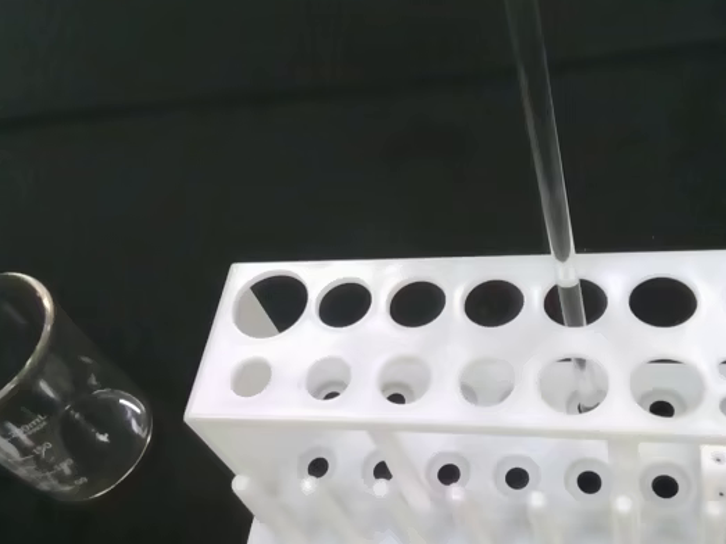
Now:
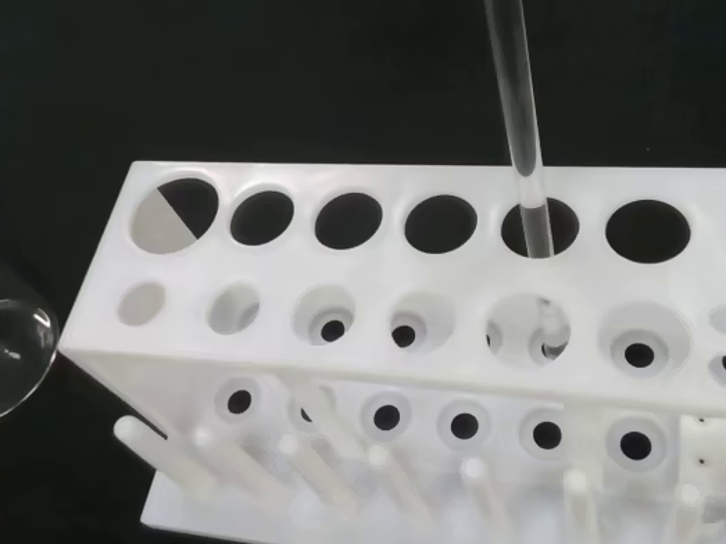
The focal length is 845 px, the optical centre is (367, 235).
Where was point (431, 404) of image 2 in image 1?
[486, 460]
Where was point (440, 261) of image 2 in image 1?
[497, 332]
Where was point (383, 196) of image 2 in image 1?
[445, 282]
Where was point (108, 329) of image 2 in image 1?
[227, 400]
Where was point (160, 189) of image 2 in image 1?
[253, 287]
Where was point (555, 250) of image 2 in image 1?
[588, 321]
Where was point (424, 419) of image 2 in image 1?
[481, 474]
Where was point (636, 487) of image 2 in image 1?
[669, 521]
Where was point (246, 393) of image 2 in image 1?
[323, 460]
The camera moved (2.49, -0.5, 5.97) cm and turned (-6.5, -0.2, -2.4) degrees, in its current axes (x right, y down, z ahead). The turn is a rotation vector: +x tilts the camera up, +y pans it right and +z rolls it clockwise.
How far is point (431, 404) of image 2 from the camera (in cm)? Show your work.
Same point in image 1: (486, 460)
Lens distortion: small
Corrected for the turn = (486, 460) rotated by (6.5, 0.2, 2.4) degrees = (479, 365)
Shift in x = 479 − 431 = 48 px
Pixels from centre = 479 − 367 = 112 px
Depth = (focal length × move right − pixels from centre × move ahead) / shift = (845 × 2.49 − 112 × 5.97) / 48 = (2104.05 − 668.64) / 48 = 1435.41 / 48 = 29.9 cm
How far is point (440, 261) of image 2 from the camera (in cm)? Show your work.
Same point in image 1: (497, 332)
Lens distortion: small
Corrected for the turn = (497, 332) rotated by (6.5, 0.2, 2.4) degrees = (497, 241)
Shift in x = 497 − 440 = 57 px
Pixels from centre = 497 − 367 = 130 px
Depth = (focal length × move right − pixels from centre × move ahead) / shift = (845 × 2.49 − 130 × 5.97) / 57 = (2104.05 − 776.1) / 57 = 1327.95 / 57 = 23.3 cm
